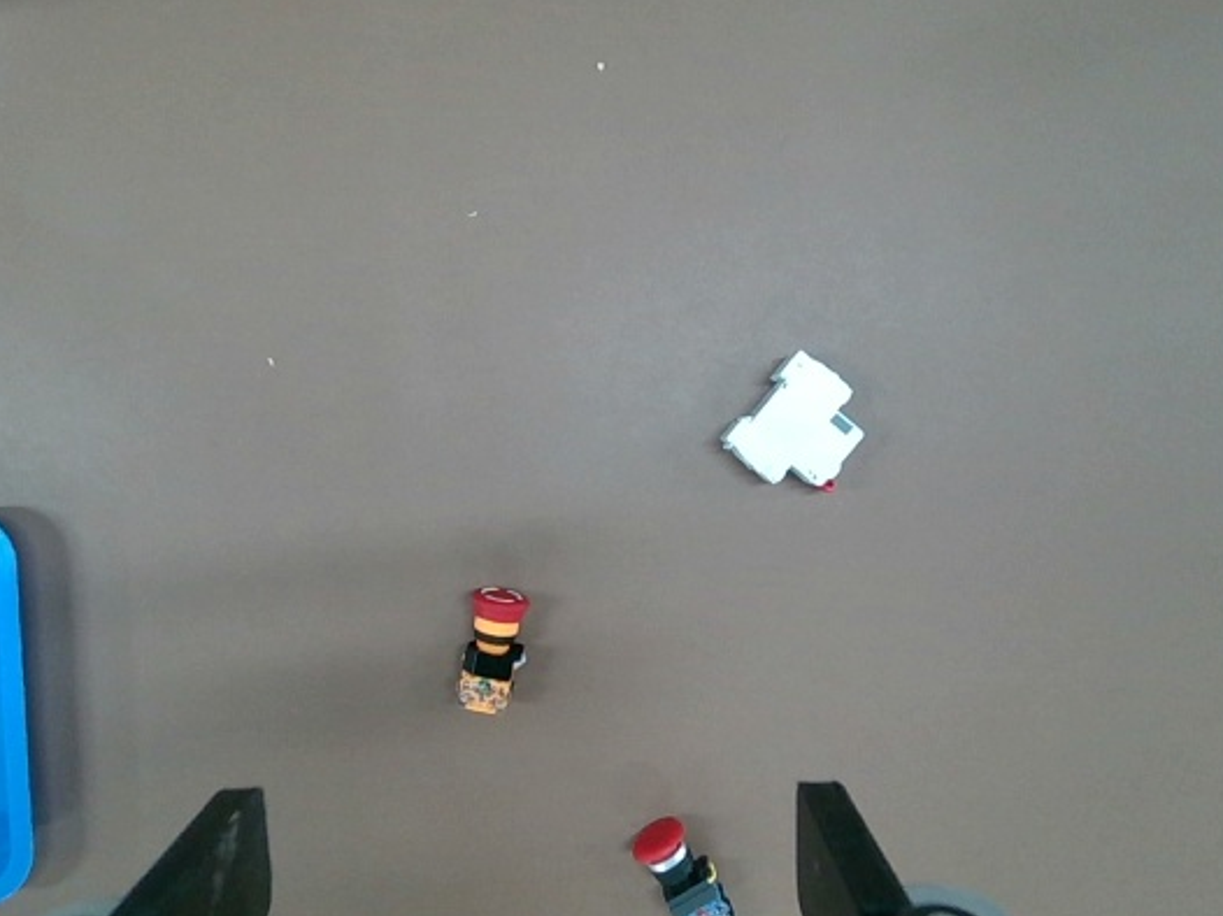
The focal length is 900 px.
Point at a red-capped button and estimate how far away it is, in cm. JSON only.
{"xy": [661, 840], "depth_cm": 59.2}
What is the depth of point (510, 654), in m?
0.584
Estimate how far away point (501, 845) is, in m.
0.615
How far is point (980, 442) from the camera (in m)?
0.597
